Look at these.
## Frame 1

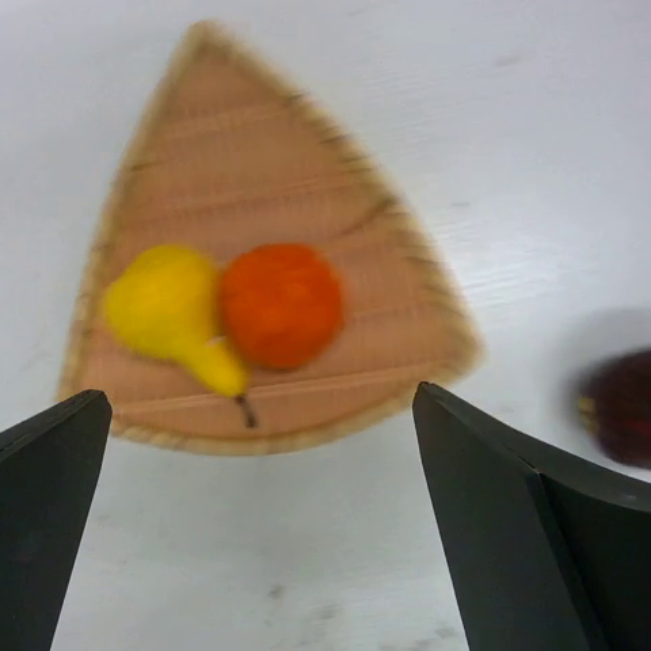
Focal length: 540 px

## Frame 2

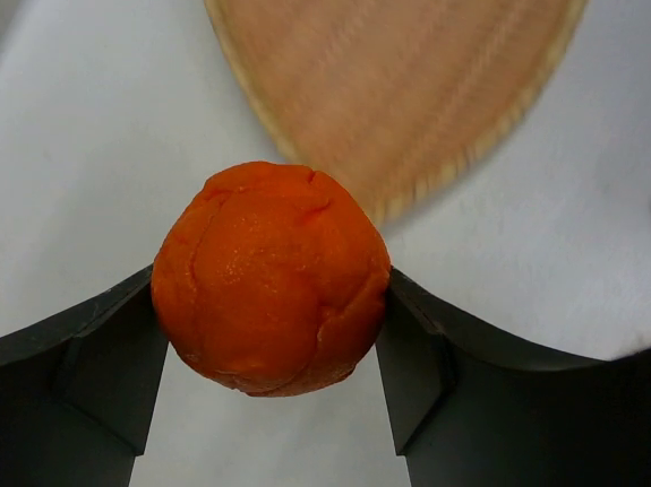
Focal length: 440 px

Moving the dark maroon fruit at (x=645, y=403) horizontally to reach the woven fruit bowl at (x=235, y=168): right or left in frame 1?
left
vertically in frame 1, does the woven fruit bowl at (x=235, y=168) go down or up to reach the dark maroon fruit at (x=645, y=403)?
down
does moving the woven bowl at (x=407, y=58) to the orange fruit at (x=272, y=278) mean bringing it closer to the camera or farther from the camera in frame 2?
closer
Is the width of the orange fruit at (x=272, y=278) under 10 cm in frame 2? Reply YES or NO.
YES
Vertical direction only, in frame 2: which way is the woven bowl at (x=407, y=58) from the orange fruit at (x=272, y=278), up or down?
up
